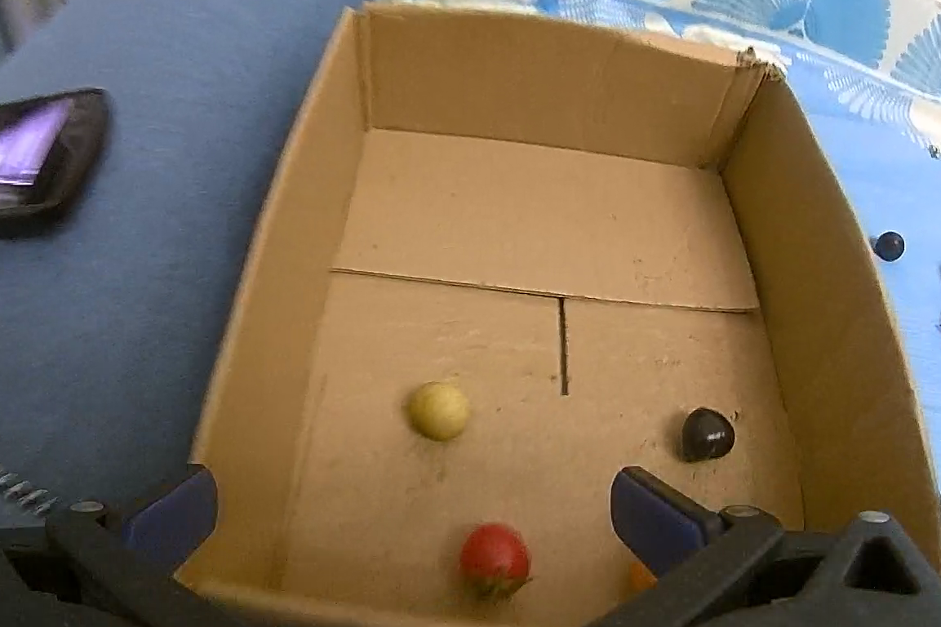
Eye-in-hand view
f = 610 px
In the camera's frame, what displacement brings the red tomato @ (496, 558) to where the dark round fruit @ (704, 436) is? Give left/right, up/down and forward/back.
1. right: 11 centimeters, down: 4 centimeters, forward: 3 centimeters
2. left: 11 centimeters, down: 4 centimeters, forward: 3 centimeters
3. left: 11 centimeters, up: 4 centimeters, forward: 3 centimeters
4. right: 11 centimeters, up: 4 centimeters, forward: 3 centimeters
4
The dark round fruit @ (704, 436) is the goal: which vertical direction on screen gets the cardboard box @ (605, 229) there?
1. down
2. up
1
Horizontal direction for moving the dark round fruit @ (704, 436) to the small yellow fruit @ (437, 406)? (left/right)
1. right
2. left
2
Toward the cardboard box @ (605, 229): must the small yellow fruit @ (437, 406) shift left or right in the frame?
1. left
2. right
2
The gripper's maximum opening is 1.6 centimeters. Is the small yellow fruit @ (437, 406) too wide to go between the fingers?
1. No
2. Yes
2
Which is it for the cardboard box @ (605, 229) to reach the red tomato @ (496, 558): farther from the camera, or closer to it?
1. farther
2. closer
2
